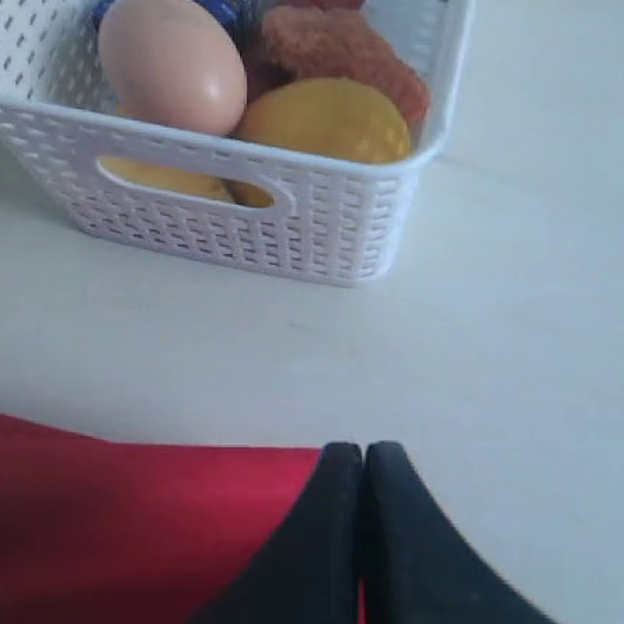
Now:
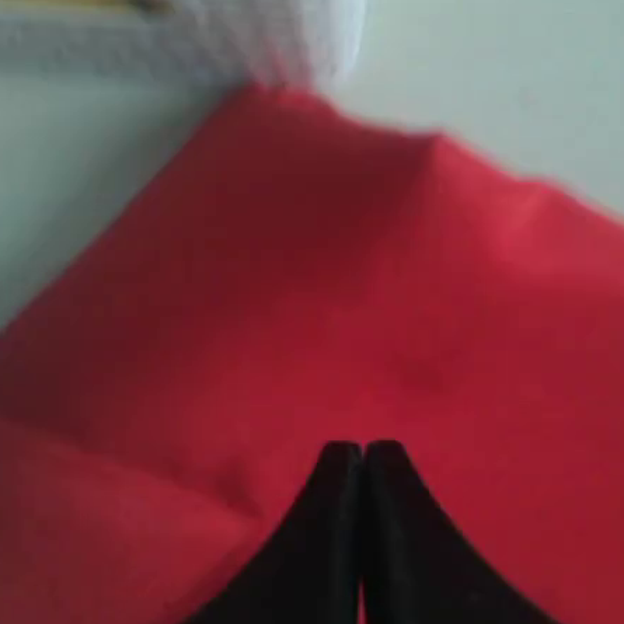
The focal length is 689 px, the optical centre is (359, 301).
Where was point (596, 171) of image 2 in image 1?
[604, 380]
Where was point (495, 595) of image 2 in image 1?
on the gripper
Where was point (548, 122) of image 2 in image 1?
[565, 335]
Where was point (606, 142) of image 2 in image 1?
[612, 357]
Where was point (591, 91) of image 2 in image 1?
[599, 316]
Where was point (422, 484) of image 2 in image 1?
on the gripper
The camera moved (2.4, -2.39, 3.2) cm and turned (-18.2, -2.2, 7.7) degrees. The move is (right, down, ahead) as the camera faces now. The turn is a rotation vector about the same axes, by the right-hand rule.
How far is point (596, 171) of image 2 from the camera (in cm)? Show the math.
Same point in image 1: (604, 380)
Lens distortion: small
With the camera's turn undone = (604, 380) rotated by (18.2, 2.2, -7.7) degrees = (634, 122)
Shift in y = 122 - 171 = -49 px
Pixels from centre = 122 - 301 = -179 px
Depth = (focal length * move down - pixels from centre * move ahead) / shift = (689 * (-2.39) - (-179) * 3.2) / (-49) = (-1646.71 - (-572.8)) / (-49) = -1073.91 / (-49) = 21.9 cm
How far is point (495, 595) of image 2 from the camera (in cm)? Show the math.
Same point in image 1: it moves with the camera, so can't triangulate
Estimated depth: about 7.3 cm
